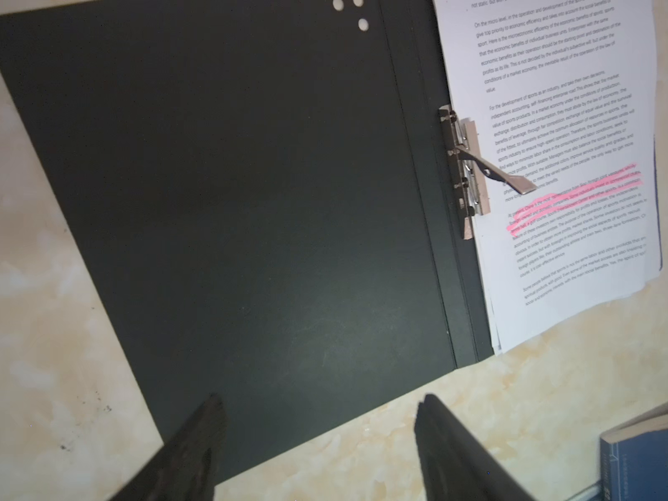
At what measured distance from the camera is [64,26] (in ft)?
0.500

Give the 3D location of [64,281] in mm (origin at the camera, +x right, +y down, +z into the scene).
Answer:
(-169, 18, 167)

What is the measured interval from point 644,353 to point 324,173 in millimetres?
395

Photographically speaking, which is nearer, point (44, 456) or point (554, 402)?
point (44, 456)

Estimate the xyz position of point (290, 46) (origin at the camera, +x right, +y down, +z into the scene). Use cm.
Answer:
(-2.9, -12.7, 18.7)

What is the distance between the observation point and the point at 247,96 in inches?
7.20

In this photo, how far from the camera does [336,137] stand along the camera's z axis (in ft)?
0.663

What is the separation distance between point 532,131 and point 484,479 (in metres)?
0.266

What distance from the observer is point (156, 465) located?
2.48 inches

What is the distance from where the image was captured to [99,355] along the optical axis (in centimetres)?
17.7

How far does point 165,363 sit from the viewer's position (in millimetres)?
188

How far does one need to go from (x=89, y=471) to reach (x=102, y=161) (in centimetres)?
19.4

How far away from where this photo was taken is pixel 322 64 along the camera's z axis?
19.4 centimetres

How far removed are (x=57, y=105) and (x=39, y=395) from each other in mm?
168

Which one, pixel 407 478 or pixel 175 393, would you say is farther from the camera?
pixel 407 478

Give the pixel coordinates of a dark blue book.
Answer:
(663, 459)

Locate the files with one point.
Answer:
(558, 151)

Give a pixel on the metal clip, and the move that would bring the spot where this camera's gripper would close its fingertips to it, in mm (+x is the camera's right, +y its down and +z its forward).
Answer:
[465,165], offset (108, -113, 132)

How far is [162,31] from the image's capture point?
0.544ft
